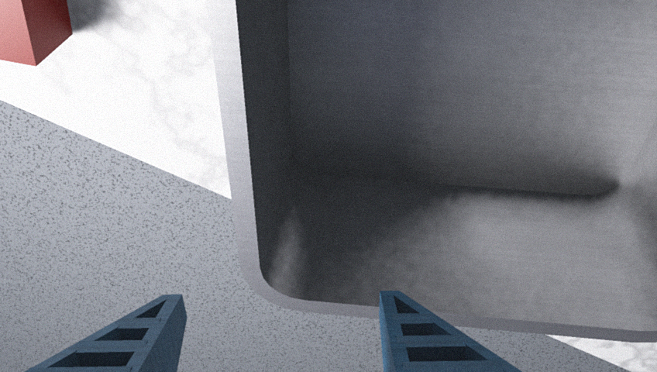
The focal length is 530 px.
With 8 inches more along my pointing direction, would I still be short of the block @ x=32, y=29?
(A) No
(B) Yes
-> A
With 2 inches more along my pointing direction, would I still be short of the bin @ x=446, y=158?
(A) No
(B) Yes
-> B
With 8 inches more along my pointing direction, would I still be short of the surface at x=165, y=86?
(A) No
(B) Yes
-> A
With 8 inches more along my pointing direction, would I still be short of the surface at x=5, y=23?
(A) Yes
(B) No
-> B
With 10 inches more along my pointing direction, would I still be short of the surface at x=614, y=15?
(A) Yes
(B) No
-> B
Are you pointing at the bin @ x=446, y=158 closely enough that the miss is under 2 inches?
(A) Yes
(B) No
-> B
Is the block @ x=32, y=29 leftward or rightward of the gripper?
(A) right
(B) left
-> B
